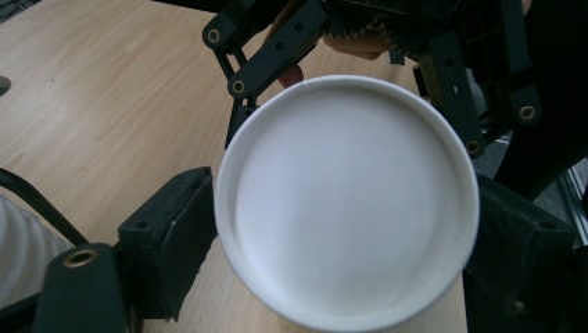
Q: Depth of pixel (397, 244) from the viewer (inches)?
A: 3.2 in.
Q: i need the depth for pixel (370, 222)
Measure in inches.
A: 3.2 in.
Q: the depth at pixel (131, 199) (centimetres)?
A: 26.0 cm.
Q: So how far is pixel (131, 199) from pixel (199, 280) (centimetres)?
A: 9.7 cm.
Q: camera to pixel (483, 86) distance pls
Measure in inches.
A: 4.6 in.
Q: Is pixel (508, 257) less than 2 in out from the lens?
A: No.
